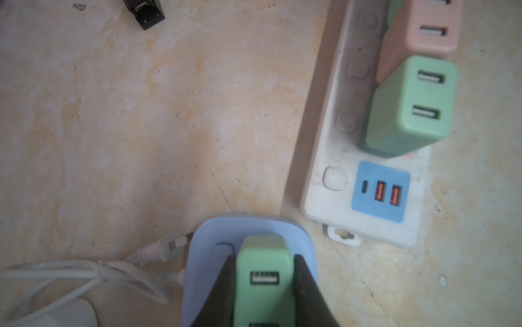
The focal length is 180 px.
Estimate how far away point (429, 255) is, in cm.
14.3
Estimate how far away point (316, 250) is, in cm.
15.6
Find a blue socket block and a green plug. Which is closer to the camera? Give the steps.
Blue socket block: at (379, 198), depth ≈ 12.9 cm
Green plug: at (263, 303), depth ≈ 7.6 cm
Depths: 7.6 < 12.9
Answer: green plug
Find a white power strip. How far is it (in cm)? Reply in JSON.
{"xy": [325, 203], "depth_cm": 13.3}
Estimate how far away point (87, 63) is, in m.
0.23
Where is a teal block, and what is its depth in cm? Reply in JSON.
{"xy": [410, 115], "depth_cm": 9.0}
